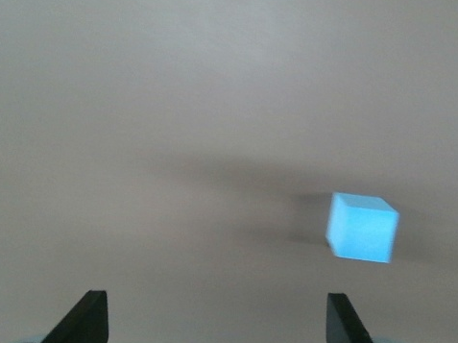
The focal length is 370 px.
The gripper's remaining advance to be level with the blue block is 237 millimetres.
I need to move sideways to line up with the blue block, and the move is 139 millimetres right.
